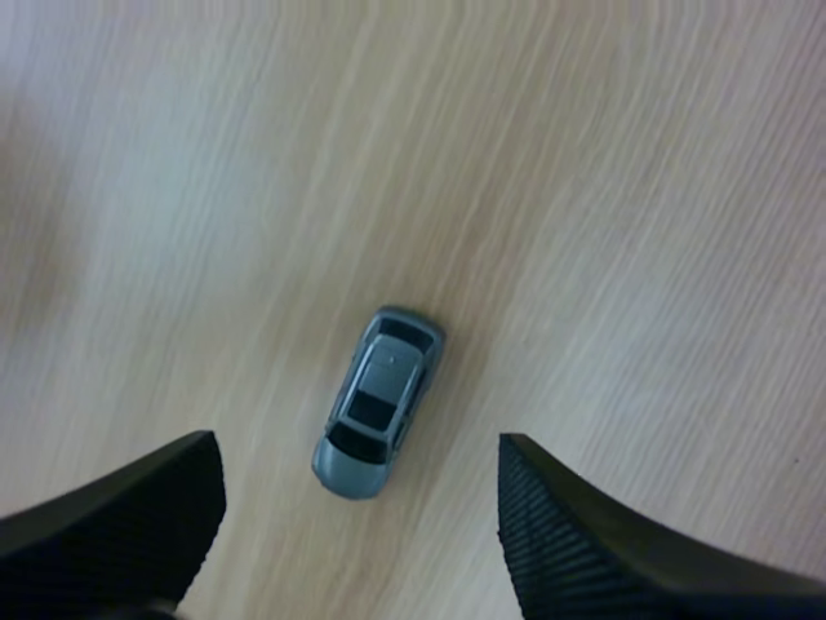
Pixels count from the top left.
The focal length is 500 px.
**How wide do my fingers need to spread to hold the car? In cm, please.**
2.5

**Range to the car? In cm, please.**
15.7

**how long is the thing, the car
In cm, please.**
6.6

